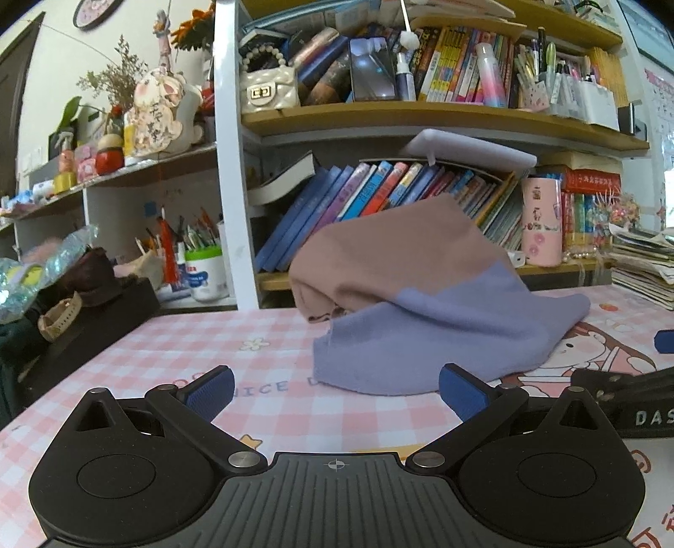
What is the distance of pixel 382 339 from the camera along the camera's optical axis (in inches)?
13.57

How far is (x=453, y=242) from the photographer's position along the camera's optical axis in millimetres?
482

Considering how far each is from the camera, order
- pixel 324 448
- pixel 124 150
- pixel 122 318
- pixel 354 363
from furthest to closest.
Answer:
pixel 124 150
pixel 122 318
pixel 354 363
pixel 324 448

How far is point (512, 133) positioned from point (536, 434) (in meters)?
0.682

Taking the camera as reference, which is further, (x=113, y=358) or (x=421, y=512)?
(x=113, y=358)

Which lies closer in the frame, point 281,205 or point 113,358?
point 113,358

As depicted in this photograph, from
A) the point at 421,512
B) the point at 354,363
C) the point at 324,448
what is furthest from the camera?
the point at 354,363

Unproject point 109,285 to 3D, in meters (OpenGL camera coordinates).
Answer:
(-0.392, 0.010, -0.440)

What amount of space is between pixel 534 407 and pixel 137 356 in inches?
17.17

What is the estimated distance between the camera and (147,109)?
43.0 centimetres

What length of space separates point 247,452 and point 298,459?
0.012 metres

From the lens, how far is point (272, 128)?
1.691 ft

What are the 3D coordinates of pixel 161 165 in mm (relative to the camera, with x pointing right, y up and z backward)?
(-368, 262, -546)

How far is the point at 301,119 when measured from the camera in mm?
483

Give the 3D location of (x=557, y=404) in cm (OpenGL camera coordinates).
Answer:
(6.4, -3.3, -7.1)

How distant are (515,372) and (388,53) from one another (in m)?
0.544

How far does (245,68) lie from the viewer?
444mm

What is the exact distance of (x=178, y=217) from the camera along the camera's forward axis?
70.4cm

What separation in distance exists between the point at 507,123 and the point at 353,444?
59.9 cm

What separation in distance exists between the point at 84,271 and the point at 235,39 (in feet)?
1.552

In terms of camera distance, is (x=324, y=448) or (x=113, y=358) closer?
(x=324, y=448)

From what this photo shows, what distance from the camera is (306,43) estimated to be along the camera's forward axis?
1.476 feet

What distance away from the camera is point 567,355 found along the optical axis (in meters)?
0.269
